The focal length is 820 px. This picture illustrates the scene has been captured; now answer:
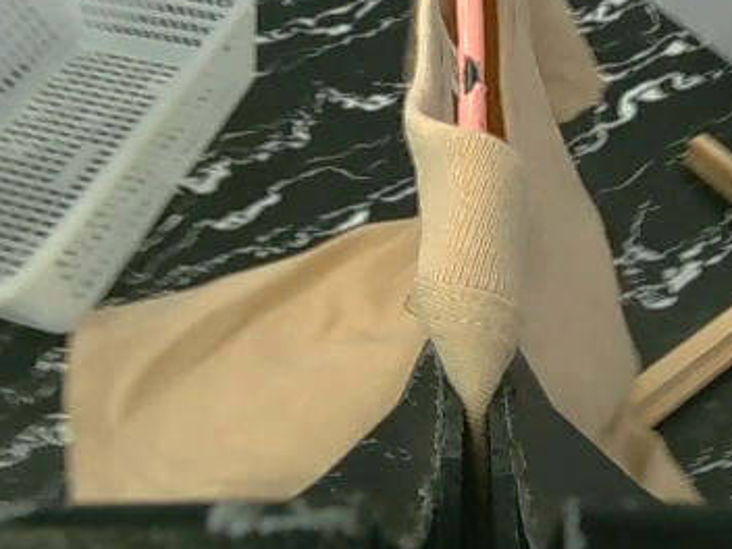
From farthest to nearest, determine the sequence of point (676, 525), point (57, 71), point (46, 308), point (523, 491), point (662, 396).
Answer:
1. point (57, 71)
2. point (46, 308)
3. point (662, 396)
4. point (523, 491)
5. point (676, 525)

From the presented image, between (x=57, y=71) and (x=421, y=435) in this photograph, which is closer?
(x=421, y=435)

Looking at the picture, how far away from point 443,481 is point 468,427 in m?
0.019

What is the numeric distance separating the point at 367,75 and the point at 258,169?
0.128 meters

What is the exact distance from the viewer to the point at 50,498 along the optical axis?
52.7 cm

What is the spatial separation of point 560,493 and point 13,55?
2.509ft

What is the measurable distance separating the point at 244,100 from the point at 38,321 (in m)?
0.251

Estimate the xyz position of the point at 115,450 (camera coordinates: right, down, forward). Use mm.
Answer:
(-150, 107, 527)

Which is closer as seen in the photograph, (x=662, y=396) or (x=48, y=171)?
(x=662, y=396)

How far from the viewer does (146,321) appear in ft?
1.882

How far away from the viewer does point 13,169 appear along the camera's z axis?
2.283ft

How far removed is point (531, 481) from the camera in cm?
8.2

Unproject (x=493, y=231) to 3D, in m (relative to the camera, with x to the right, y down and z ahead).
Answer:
(0.019, -0.006, 0.117)

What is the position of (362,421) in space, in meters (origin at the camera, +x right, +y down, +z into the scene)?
(0.000, 0.088, 0.499)

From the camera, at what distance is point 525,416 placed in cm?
10.2

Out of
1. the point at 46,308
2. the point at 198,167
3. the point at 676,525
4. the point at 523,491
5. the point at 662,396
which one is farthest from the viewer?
the point at 198,167

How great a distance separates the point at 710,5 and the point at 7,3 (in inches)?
23.17

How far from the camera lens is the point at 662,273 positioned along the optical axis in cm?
53.4

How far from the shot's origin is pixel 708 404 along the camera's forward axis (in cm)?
47.5

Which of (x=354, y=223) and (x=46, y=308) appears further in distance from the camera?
(x=354, y=223)

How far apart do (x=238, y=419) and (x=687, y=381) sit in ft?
0.903

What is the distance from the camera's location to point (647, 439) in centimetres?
41.9

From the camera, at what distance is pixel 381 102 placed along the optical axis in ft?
2.223
